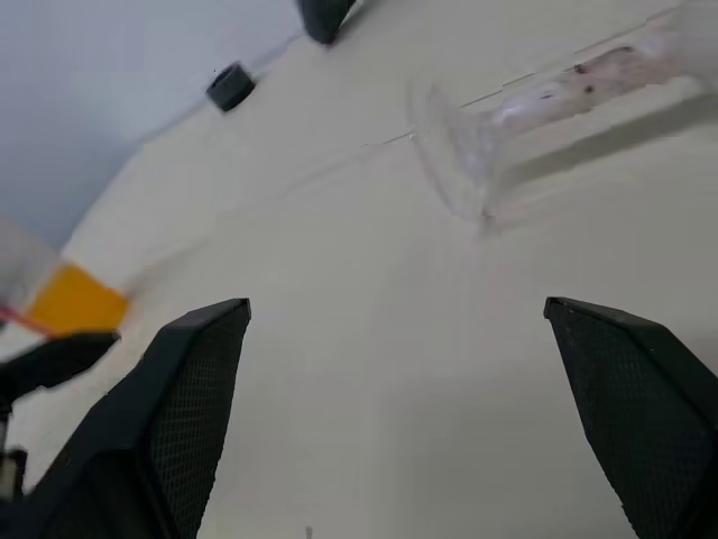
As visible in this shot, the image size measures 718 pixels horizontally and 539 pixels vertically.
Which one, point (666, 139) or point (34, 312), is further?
point (34, 312)

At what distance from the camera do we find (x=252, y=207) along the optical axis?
34.9cm

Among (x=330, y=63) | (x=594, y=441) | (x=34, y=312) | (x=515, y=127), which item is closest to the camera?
(x=594, y=441)

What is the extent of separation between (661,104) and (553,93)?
45mm

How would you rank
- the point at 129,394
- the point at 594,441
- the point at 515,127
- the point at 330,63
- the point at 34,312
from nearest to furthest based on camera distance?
the point at 129,394, the point at 594,441, the point at 515,127, the point at 34,312, the point at 330,63

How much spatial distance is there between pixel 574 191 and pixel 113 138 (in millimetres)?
828

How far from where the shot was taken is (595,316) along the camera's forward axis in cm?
8.5

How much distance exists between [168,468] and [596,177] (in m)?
0.181

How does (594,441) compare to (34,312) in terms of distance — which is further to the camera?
(34,312)

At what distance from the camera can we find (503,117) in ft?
0.723

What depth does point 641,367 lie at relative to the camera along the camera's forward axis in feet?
0.229

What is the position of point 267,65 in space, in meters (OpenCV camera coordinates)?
(-0.123, -0.284, 0.605)

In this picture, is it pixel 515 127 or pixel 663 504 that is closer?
pixel 663 504

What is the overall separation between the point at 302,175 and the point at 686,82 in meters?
0.235

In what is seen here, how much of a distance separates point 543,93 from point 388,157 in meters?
0.097

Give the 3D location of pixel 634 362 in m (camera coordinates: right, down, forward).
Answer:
(0.046, 0.015, 0.071)

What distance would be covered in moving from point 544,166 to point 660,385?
0.149 meters

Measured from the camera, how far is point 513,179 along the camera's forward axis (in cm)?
20.0

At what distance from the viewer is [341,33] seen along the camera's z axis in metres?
0.499

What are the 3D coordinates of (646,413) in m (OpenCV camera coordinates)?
(0.045, 0.022, 0.068)

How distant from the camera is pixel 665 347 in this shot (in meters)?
0.070

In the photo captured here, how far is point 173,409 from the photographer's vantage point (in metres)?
0.062

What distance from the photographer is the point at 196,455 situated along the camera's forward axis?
0.070 m
